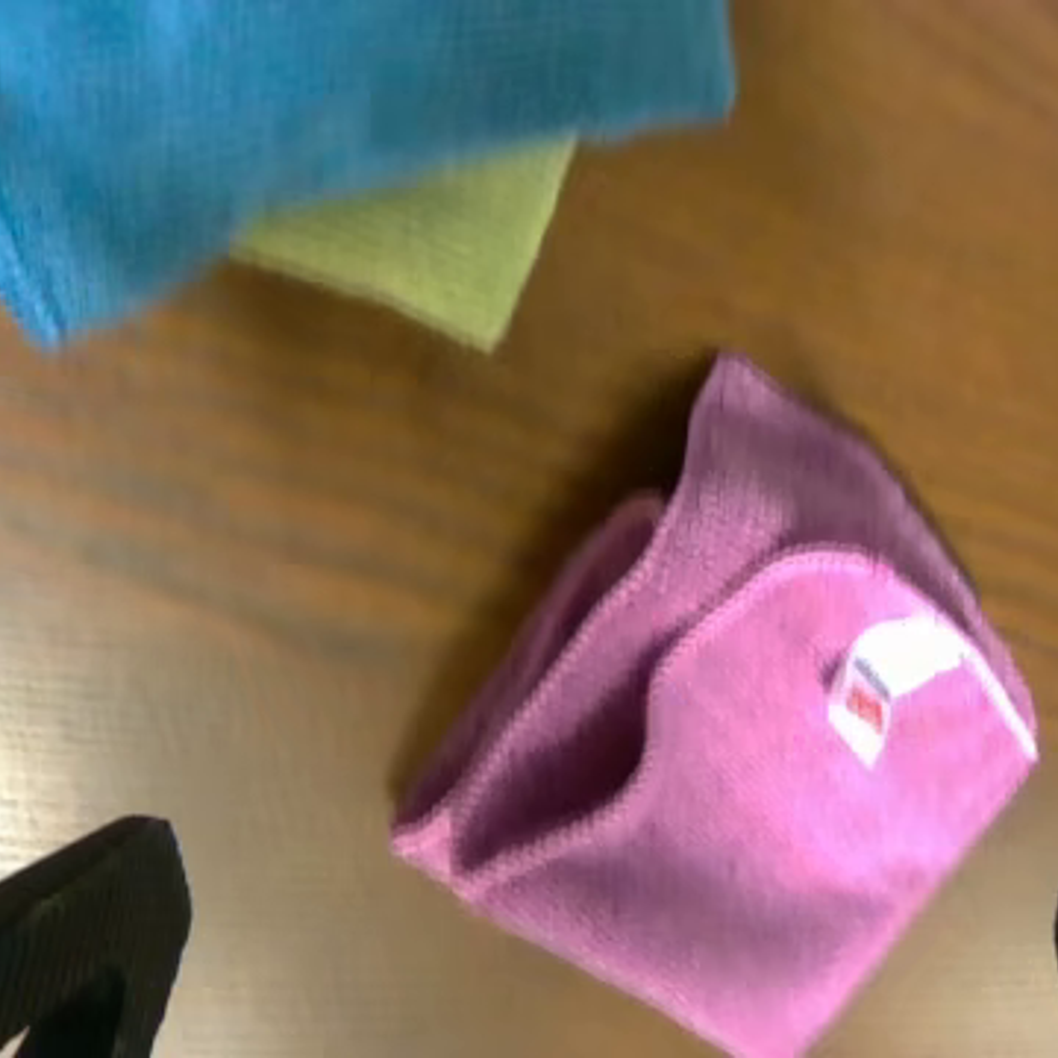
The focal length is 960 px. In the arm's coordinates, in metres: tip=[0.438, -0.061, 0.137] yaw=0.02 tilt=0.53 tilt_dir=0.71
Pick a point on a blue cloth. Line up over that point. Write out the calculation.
Blue cloth: pixel (98, 127)
Where the gripper would land: (353, 600)
Error right in the image ≈ -0.046 m
Error up in the image ≈ 0.086 m
Image right, in the arm's axes = (cos(yaw), sin(yaw)) = (cos(0.02), sin(0.02)) = (1.000, 0.020)
Image up, in the arm's axes = (-sin(yaw), cos(yaw)) = (-0.020, 1.000)
Move = error right × image right + error up × image up = -0.046 × (1.000, 0.020) + 0.086 × (-0.020, 1.000) = (-0.048, 0.085) m
Target = tip + move = (0.438, -0.061) + (-0.048, 0.085) = (0.390, 0.024) m
Distance to move = √((-0.048)² + 0.085²) = 0.098 m
Lined up before moving (within 0.02 m)? 0.098 ≥ 0.02, so no
